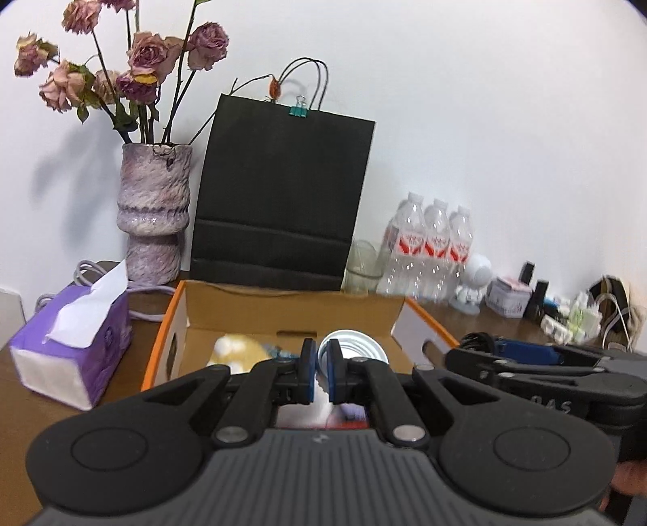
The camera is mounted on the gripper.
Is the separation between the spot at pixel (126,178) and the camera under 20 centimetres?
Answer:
no
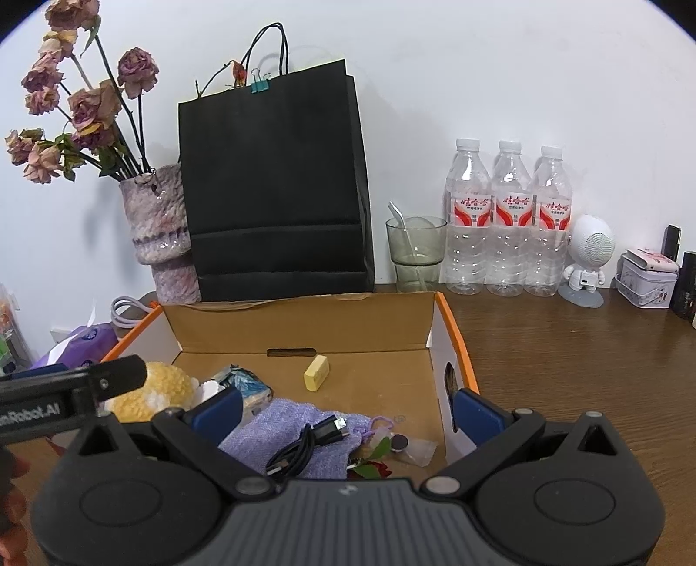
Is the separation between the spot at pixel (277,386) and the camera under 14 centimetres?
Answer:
no
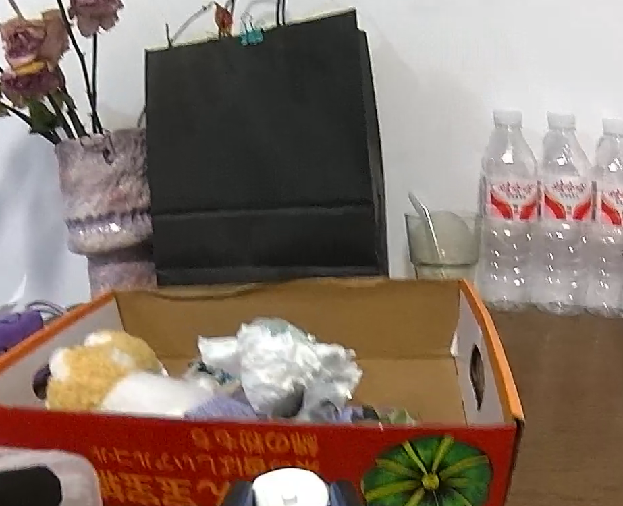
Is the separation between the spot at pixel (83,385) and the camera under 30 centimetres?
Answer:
yes
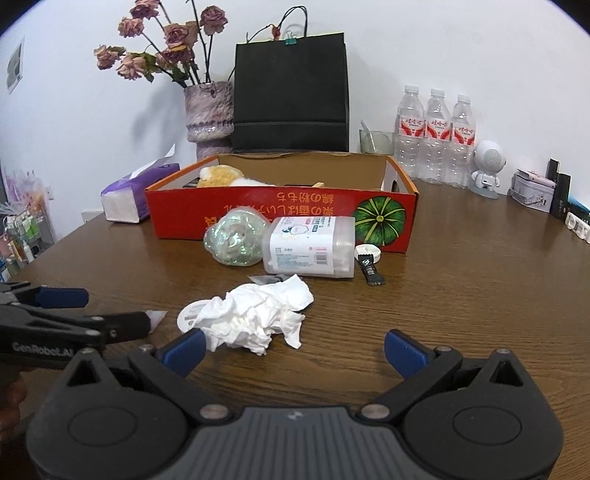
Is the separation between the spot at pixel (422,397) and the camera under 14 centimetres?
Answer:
yes
